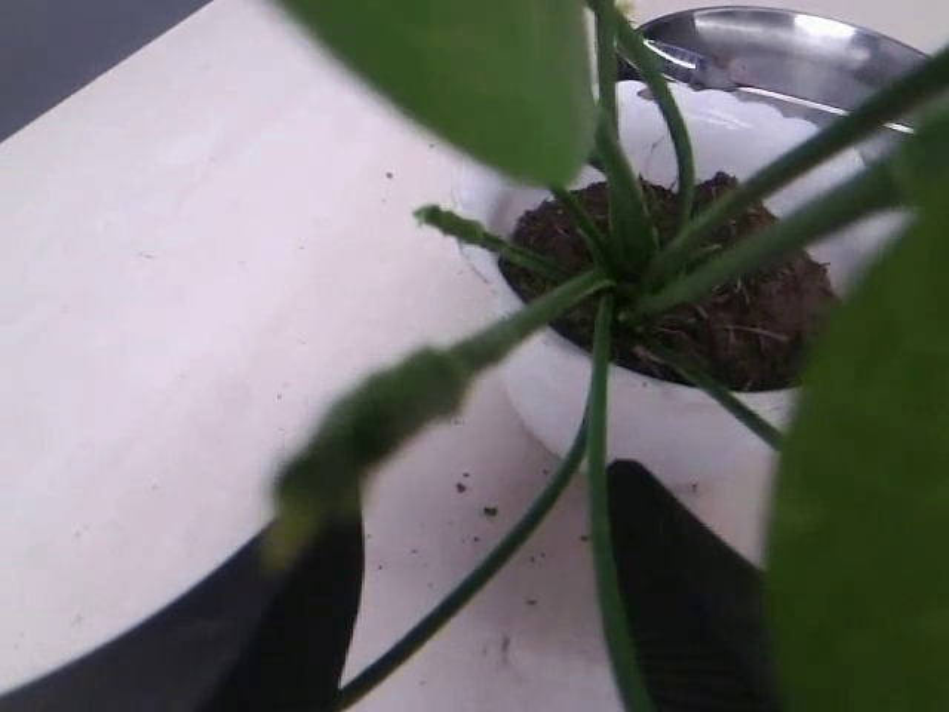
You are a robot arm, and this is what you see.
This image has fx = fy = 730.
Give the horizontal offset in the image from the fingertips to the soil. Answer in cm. Right: 7.2 cm.
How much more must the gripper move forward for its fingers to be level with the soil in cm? ~8.1 cm.
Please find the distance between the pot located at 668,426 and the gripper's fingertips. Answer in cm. ~7.0 cm.
